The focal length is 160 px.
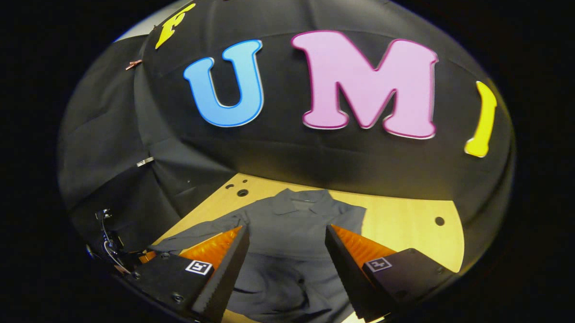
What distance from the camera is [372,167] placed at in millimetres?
454

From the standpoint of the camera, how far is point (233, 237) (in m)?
0.12

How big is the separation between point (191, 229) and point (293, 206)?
40.4 cm

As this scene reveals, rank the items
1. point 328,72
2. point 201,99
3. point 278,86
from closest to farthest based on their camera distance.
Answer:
point 328,72
point 278,86
point 201,99

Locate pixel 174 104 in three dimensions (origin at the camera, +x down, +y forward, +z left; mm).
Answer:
(-292, 503, 498)

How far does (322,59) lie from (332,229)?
1.226 ft

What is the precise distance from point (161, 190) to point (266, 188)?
68.2 cm

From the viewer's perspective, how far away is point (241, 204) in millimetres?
594

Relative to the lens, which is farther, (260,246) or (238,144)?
(238,144)

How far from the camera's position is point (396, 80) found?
24.5cm

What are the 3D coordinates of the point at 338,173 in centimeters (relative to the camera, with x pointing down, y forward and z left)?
(4.9, 53.0, -18.1)

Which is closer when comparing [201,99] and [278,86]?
[278,86]

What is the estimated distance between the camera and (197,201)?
82.3 cm

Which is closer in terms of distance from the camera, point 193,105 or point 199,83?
point 199,83

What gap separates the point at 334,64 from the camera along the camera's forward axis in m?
0.28

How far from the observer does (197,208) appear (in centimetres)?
57.6

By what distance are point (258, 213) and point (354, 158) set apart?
390 mm

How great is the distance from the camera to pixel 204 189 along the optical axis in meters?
0.82

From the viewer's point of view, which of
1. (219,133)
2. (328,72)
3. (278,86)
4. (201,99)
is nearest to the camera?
(328,72)

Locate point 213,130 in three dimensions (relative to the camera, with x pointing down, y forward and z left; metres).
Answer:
(-0.143, 0.560, 0.296)

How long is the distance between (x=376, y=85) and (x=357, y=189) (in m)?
0.43

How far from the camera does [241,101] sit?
1.374 ft

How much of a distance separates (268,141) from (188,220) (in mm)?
497
